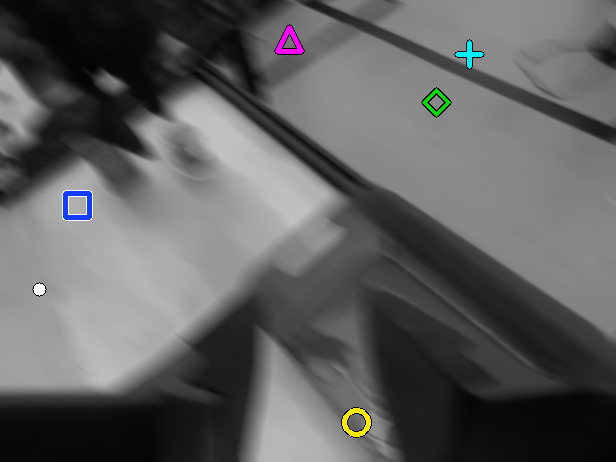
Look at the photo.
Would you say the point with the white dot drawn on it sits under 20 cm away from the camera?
no
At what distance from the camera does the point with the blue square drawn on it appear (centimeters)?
approx. 49.2 cm
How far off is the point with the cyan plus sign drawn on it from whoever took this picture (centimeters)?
approx. 184.8 cm
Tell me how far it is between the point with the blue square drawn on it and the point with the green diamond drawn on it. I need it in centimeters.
approx. 154.1 cm
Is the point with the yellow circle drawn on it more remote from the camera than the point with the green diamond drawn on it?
no
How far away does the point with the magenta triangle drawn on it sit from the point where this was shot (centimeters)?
approx. 220.4 cm
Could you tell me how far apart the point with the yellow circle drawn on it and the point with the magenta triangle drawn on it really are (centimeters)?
approx. 223.3 cm
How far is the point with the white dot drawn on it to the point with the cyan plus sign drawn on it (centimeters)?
approx. 191.8 cm
